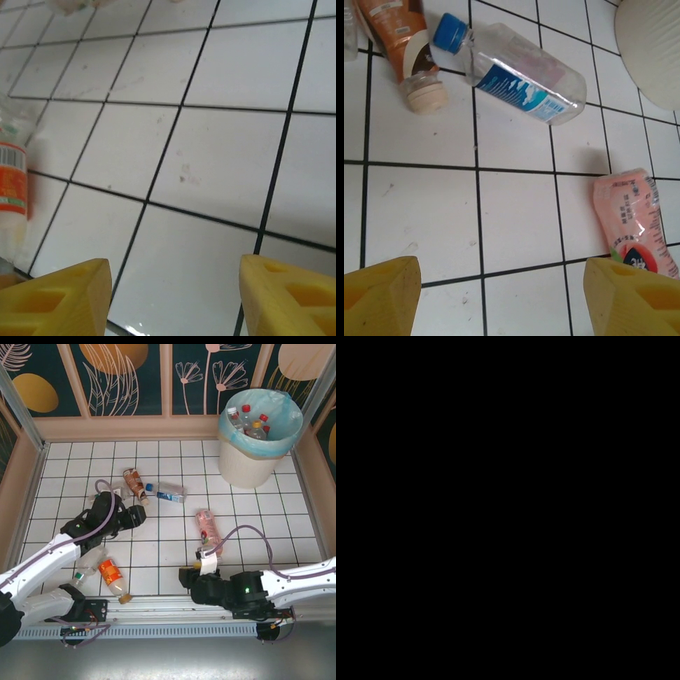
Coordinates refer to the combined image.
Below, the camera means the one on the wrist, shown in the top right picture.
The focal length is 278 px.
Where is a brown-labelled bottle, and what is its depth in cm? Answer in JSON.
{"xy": [404, 42], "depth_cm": 21.7}
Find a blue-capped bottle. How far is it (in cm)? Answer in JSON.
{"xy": [517, 77], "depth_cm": 25.6}
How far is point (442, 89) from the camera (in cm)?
23.9
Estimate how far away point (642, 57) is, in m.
0.420
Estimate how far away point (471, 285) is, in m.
0.245
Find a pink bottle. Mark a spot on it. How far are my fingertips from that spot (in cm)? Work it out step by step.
Where the fingertips would meet: pixel (502, 270), depth ≈ 9.4 cm
Pink bottle: pixel (632, 224), depth ≈ 29.6 cm
Forward = object depth - fingertip depth = 29.6 - 9.4 = 20.2 cm
Right of the fingertips ≈ 14.4 cm
Down from the fingertips ≈ 2.5 cm
Straight-line distance = √(forward² + right² + down²) = √(20.2² + 14.4² + 2.5²) = 24.9 cm
